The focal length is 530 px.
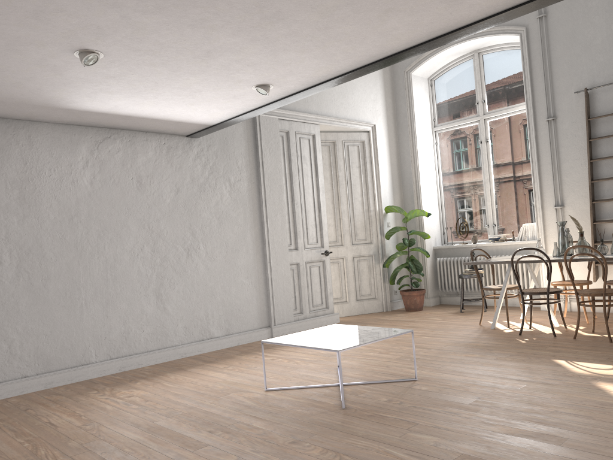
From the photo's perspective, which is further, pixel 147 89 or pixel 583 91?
pixel 583 91

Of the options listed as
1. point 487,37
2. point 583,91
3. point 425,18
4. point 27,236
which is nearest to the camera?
point 425,18

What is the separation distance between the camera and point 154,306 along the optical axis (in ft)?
18.4

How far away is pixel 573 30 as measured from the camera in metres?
6.72

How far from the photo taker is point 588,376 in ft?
12.7

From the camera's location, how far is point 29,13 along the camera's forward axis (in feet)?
9.28

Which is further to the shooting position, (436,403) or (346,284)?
(346,284)

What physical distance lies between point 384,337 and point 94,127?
3545 mm

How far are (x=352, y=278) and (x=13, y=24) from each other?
5920 mm

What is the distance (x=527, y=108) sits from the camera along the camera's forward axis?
23.6 feet

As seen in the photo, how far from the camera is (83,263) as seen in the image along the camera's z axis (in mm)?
5155

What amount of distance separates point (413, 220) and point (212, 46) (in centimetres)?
574

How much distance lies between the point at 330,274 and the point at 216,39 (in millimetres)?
4597

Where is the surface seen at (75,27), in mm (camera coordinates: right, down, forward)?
(-1326, -1185, 3043)

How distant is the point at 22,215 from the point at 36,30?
228cm

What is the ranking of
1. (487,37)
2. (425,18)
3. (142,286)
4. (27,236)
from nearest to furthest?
(425,18) < (27,236) < (142,286) < (487,37)

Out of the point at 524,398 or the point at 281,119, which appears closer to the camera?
the point at 524,398

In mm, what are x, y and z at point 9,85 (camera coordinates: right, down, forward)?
(-2189, -1098, 3909)

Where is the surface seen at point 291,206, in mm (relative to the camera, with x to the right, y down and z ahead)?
(-204, -378, 7104)

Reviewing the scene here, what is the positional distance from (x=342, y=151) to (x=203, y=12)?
526cm

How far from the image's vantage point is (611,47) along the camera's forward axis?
21.0 ft

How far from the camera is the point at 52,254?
497cm

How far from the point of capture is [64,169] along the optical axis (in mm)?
5095
